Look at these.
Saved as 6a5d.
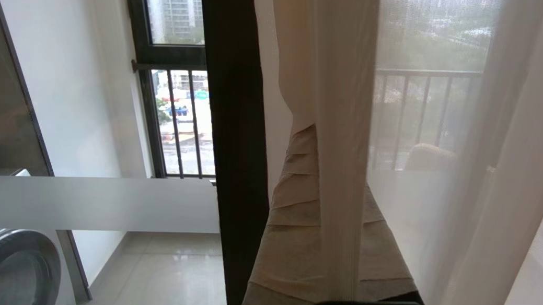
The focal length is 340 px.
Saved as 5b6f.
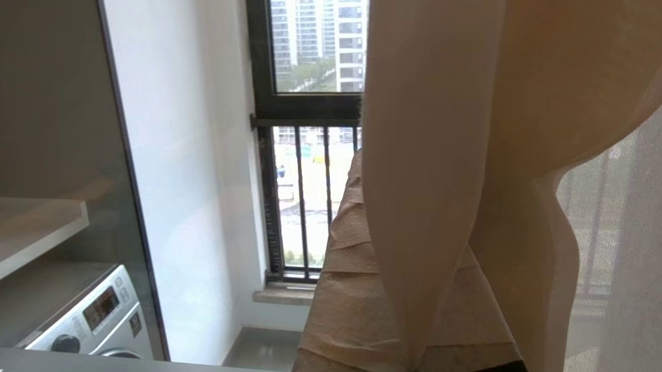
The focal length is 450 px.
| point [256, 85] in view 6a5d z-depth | 35 centimeters |
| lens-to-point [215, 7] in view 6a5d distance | 33 centimeters |
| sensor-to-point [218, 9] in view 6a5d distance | 33 centimeters |
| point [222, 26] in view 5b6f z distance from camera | 171 centimeters |
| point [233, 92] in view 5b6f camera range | 178 centimeters |
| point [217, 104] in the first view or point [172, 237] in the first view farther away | point [172, 237] in the first view |
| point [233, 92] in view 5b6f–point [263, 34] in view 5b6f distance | 26 centimeters |
